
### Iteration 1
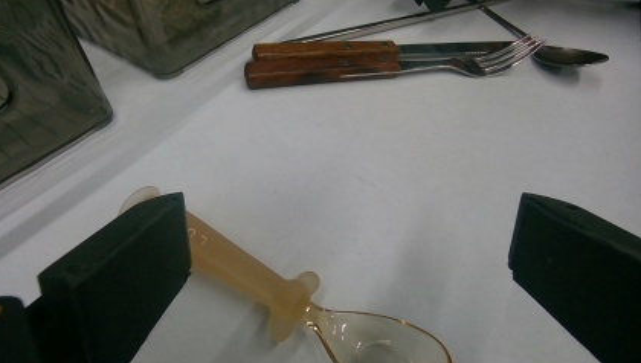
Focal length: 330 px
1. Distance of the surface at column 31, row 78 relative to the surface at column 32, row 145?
3 cm

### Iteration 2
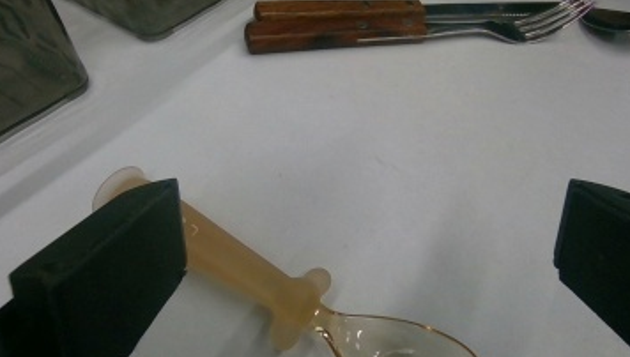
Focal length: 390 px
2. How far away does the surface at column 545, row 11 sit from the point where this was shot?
23 cm
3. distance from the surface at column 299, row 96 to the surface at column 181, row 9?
8 cm
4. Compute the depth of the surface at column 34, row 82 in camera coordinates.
16 cm
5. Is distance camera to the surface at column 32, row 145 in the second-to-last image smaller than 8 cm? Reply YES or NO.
NO

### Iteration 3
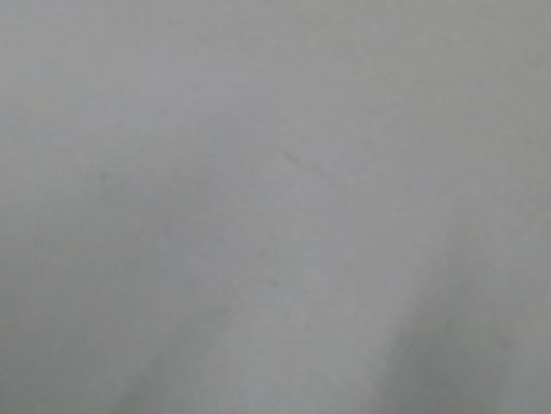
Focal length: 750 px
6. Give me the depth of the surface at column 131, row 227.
15 cm
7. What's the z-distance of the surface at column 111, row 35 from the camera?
18 cm
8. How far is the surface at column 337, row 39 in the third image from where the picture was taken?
20 cm
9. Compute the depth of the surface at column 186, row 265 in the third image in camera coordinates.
15 cm
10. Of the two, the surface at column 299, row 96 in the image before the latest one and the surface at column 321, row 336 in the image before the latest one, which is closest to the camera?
the surface at column 321, row 336 in the image before the latest one
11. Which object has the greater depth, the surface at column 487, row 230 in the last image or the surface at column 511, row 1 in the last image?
the surface at column 511, row 1 in the last image
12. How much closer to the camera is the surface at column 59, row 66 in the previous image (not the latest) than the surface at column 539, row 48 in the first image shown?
8 cm
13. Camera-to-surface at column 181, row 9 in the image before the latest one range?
20 cm
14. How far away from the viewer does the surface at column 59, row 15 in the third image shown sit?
18 cm
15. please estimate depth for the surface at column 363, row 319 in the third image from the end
12 cm
